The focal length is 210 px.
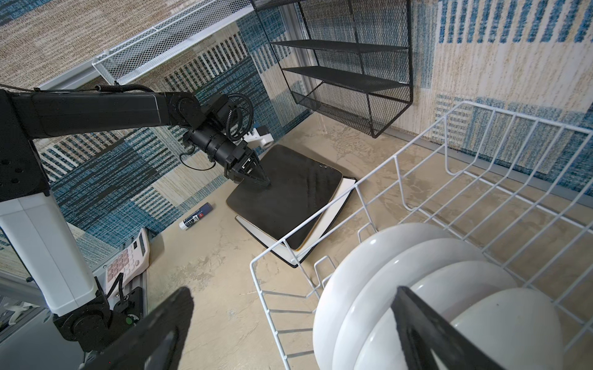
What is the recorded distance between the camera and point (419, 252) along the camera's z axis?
177 millimetres

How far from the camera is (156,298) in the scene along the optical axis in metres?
0.49

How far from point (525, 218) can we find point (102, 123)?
2.211 ft

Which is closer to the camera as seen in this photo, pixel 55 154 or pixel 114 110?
pixel 114 110

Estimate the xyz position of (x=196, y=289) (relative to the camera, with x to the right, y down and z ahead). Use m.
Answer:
(-0.213, 0.221, 0.460)

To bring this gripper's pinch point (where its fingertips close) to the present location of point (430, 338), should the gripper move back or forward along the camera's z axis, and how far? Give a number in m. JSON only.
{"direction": "back", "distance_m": 0.023}

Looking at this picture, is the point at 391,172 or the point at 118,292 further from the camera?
the point at 118,292

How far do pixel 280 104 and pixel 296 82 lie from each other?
9.4 centimetres

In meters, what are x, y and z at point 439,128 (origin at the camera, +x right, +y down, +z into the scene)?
(0.329, -0.114, 0.469)

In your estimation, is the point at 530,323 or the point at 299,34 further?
the point at 299,34

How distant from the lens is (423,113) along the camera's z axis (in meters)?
0.48

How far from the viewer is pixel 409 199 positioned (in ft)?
1.35

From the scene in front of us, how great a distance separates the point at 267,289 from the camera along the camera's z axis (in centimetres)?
40.2

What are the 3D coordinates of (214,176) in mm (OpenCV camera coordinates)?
(-280, -21, 740)

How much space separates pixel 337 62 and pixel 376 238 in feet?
1.78

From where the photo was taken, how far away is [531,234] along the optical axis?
30.5cm

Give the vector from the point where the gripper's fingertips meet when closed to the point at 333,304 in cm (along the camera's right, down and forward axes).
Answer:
(3.8, 5.5, 9.8)

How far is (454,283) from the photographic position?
15.8 cm

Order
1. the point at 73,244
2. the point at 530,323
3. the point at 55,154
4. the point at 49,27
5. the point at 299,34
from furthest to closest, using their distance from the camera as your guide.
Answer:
the point at 299,34 > the point at 55,154 > the point at 49,27 > the point at 73,244 > the point at 530,323

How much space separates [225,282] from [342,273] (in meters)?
0.34

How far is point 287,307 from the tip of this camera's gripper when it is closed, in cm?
31.4

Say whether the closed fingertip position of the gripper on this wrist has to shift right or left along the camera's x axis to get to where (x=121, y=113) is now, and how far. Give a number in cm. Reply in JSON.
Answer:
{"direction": "left", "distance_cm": 27.7}

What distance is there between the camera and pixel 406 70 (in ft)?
1.38

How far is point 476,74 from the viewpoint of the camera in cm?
36.1

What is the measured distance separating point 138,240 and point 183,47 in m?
0.51

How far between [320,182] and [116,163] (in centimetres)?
56.0

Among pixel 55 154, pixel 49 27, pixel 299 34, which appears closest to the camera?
pixel 49 27
